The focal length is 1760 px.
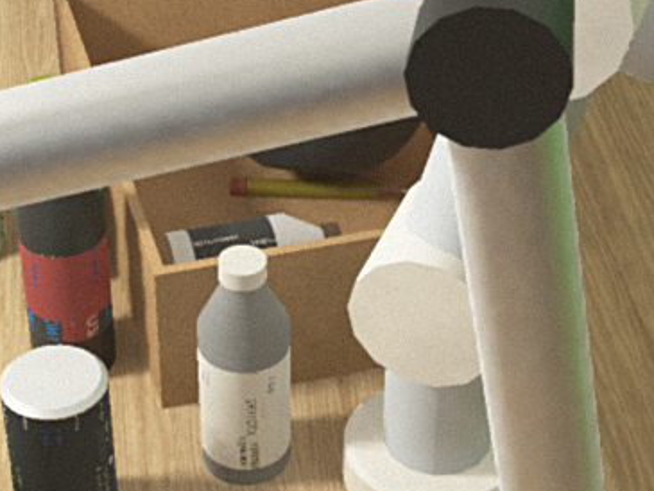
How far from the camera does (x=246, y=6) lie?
1.51 meters

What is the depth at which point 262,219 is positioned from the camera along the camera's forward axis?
1.31 metres

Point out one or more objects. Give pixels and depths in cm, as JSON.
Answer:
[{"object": "can", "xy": [60, 445], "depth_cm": 106.4}, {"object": "marker", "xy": [312, 189], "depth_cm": 141.3}]

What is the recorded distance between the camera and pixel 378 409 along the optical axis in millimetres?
1181

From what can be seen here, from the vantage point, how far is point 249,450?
1152 mm

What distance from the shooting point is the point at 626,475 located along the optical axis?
7.812 feet

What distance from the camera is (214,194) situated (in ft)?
4.68

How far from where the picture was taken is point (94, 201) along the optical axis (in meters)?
1.17
